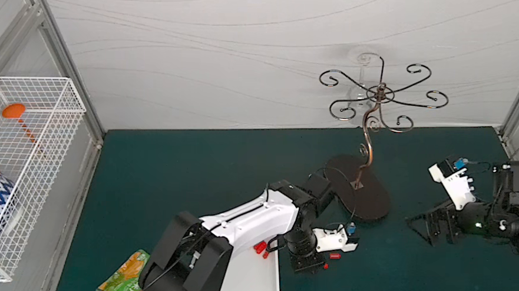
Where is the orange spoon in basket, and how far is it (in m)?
(16, 110), 0.812 m
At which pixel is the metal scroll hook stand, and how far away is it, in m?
(353, 179), 1.086 m
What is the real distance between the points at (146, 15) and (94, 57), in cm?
18.9
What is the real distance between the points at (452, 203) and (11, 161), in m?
0.773
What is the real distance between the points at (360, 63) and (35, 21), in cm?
70.3
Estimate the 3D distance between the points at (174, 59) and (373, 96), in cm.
51.7
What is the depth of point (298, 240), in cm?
80.7
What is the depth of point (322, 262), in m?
0.834
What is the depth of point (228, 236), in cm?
56.7
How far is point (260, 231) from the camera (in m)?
0.626
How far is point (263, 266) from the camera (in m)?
0.966
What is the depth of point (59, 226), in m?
1.084
